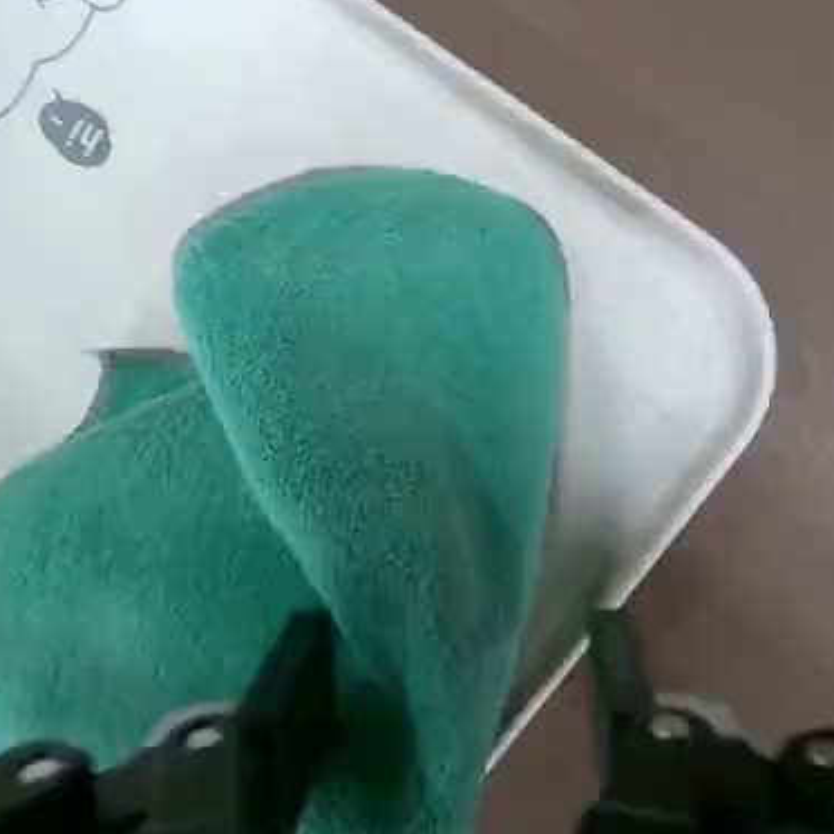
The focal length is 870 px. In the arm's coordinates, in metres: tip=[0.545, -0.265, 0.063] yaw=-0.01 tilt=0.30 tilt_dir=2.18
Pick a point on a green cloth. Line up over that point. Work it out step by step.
Green cloth: at (387, 378)
Where the gripper would land: (465, 642)
Offset right in the image ≈ -0.015 m
Offset up in the image ≈ 0.048 m
Image right, in the arm's axes = (cos(yaw), sin(yaw)) = (cos(-0.01), sin(-0.01)) = (1.000, -0.010)
Image up, in the arm's axes = (-sin(yaw), cos(yaw)) = (0.010, 1.000)
Move = offset right × image right + offset up × image up = -0.015 × (1.000, -0.010) + 0.048 × (0.010, 1.000) = (-0.015, 0.048) m
Target = tip + move = (0.545, -0.265) + (-0.015, 0.048) = (0.530, -0.217) m
Length of the move = √((-0.015)² + 0.048²) = 0.050 m
Already lined up (within 0.02 m)? 0.050 ≥ 0.02, so no
